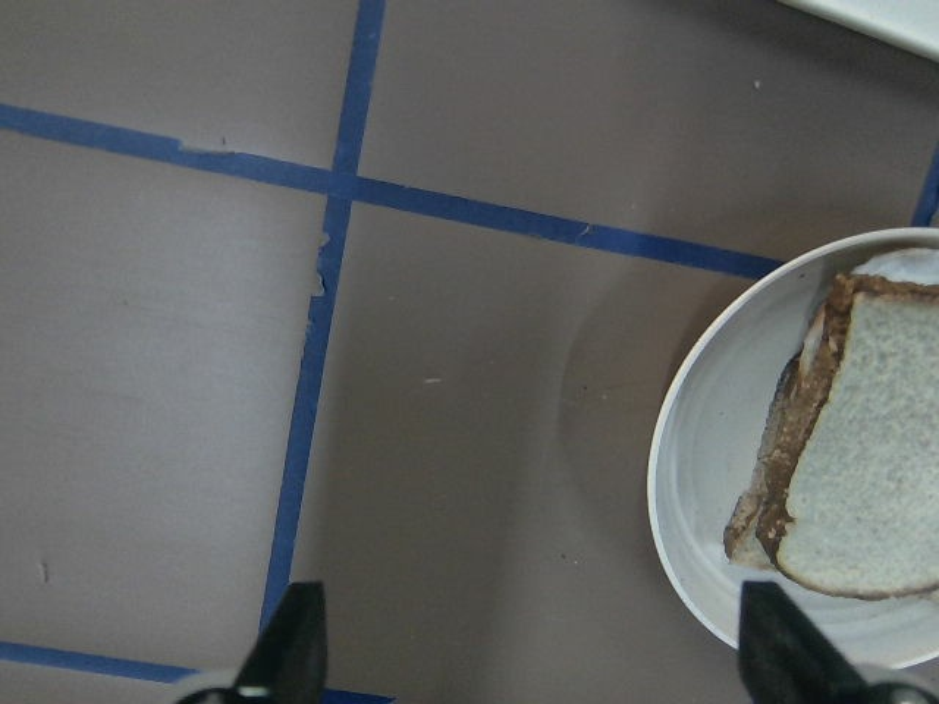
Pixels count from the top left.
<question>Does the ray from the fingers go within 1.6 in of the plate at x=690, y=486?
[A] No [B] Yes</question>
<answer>[A]</answer>
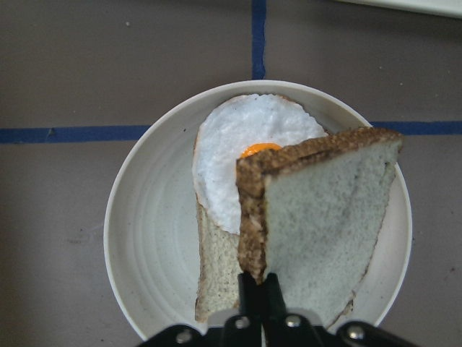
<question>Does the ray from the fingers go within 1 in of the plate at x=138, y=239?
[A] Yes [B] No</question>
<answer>[B]</answer>
